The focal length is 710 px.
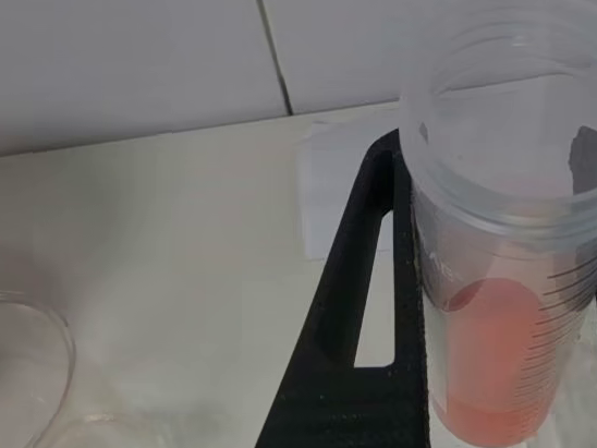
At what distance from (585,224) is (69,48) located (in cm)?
38.5

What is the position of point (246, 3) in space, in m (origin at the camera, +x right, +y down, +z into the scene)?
(-0.028, -0.123, 0.398)

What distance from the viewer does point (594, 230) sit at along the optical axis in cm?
8.7

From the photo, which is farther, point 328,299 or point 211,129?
point 211,129

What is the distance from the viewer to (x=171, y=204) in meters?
0.44

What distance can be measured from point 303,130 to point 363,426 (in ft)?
1.27

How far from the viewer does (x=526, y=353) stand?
11.6 centimetres

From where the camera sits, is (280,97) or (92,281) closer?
(92,281)

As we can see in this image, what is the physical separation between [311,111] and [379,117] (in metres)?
0.05

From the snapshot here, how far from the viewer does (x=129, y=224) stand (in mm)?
434

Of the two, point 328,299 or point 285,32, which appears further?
point 285,32

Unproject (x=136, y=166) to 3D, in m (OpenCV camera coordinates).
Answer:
(-0.096, -0.036, 0.461)

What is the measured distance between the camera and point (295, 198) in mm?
422

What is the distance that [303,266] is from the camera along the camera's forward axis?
1.295 feet

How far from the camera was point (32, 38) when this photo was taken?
0.41 m

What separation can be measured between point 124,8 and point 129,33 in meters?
0.02

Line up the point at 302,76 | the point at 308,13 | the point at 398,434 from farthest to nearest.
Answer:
the point at 302,76 > the point at 308,13 > the point at 398,434

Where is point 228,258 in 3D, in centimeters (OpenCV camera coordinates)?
(-3.6, 1.9, 40.8)

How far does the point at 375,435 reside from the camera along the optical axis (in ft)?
0.24

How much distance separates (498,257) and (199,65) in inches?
14.29

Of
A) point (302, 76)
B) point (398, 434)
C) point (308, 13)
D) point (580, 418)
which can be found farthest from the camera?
point (302, 76)

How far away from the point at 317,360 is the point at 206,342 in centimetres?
30.3

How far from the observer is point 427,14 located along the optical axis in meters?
0.40
